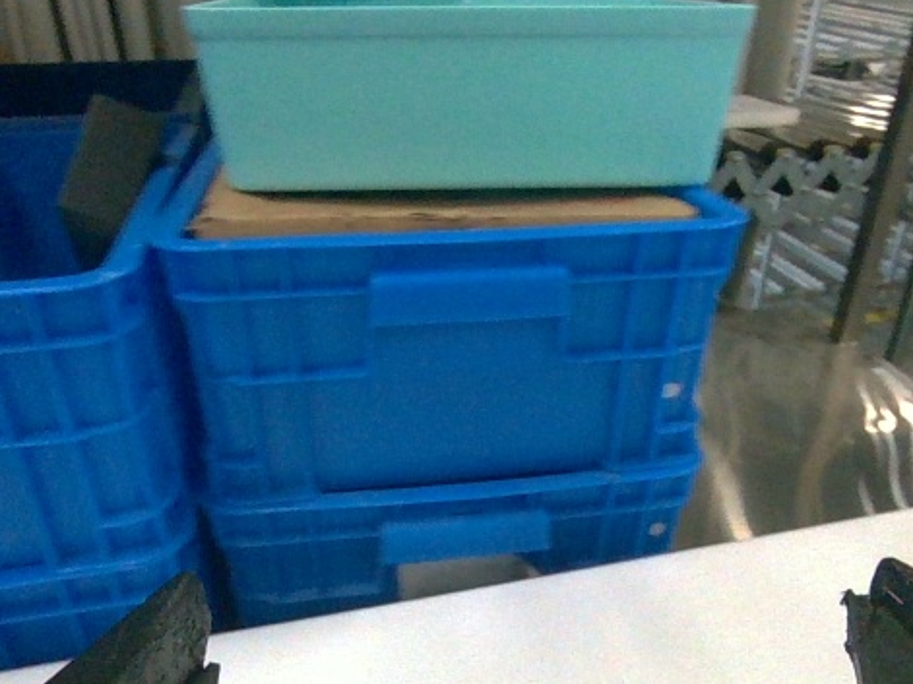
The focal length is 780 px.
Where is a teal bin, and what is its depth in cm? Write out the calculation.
Location: (338, 92)
Edge pixels: (206, 92), (731, 92)
Span in pixels = 731 − 206 = 525 px
Actual span ≈ 30.3 cm
Depth = focal length × actual span / span in pixels = 780 × 30.3 / 525 = 45.0 cm
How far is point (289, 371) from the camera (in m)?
0.422
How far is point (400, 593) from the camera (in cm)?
52.0
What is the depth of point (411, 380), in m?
0.440
